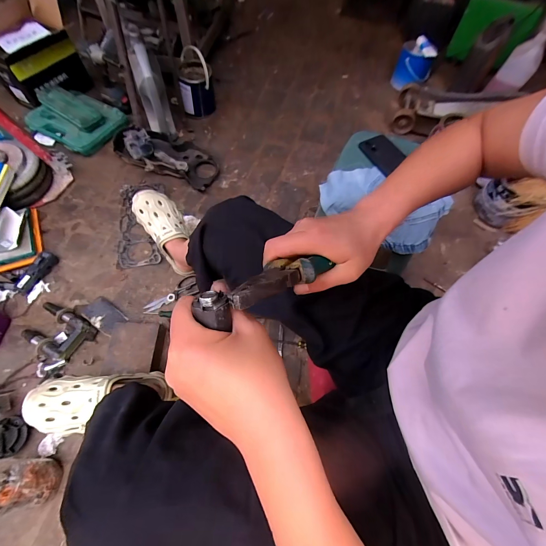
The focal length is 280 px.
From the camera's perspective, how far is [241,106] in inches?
47.35

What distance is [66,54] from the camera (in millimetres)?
1065

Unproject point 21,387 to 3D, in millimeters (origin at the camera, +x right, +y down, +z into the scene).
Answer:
(-622, 285, 704)

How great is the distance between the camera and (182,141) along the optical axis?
3.512 feet

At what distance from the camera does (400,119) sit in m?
1.15

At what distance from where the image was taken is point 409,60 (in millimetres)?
1243

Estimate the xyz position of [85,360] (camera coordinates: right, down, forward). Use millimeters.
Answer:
(-492, 230, 745)

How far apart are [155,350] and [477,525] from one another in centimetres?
67.0

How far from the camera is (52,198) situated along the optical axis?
967 mm

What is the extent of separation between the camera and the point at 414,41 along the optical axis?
1.21 metres

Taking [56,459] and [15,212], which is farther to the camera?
[15,212]

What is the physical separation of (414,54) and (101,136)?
4.372ft

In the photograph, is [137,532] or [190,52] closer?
[137,532]

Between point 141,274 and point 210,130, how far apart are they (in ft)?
2.12

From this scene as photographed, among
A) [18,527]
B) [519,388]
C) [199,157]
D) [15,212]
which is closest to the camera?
[519,388]

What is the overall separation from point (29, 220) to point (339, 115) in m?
1.22

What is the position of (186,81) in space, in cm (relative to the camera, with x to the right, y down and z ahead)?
(-31.4, -69.4, 103.1)

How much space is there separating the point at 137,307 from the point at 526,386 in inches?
33.16

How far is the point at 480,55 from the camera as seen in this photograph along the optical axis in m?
1.26

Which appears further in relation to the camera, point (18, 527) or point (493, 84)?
point (493, 84)

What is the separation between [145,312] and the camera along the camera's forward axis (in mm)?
812

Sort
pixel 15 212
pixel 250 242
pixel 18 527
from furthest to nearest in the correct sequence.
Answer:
pixel 15 212
pixel 18 527
pixel 250 242

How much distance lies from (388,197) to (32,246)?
99.5cm
